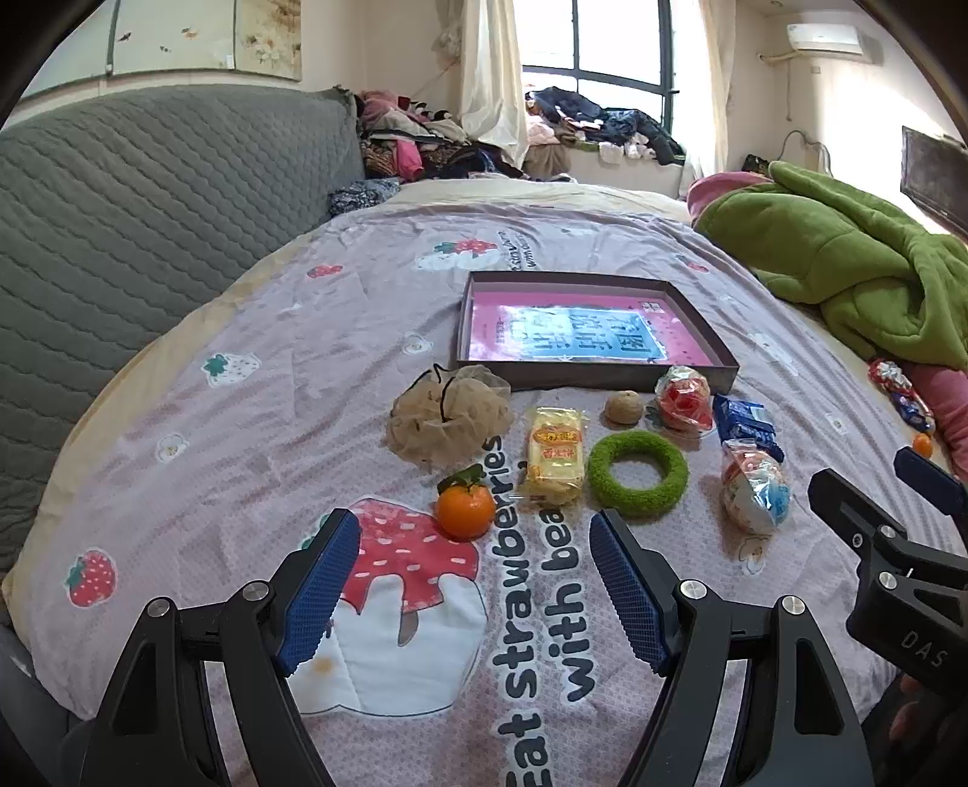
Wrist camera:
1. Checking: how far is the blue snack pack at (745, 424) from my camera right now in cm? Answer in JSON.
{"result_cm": 26.8}
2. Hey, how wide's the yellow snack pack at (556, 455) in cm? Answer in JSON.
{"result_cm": 4.0}
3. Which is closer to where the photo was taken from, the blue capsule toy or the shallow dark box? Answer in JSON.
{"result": "blue capsule toy"}
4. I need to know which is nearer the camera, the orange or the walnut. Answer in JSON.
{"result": "orange"}
